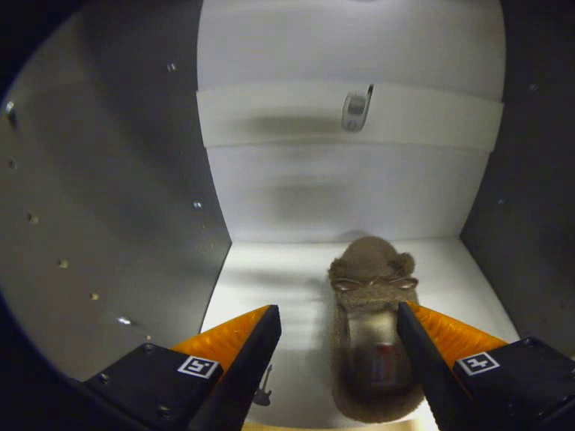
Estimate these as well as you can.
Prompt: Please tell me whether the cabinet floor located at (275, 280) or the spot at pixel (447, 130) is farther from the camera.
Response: the cabinet floor located at (275, 280)

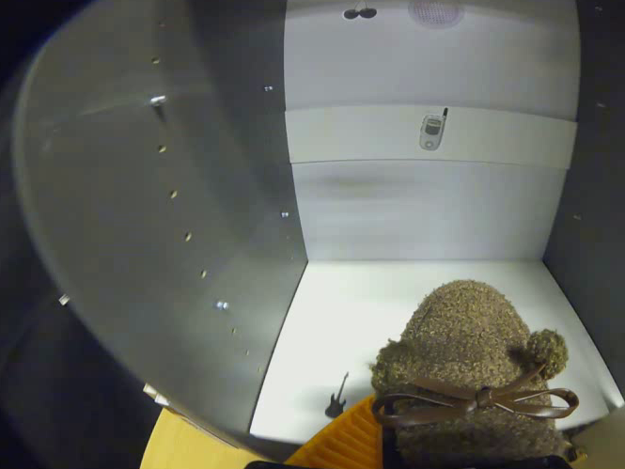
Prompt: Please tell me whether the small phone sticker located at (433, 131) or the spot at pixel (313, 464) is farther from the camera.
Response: the small phone sticker located at (433, 131)

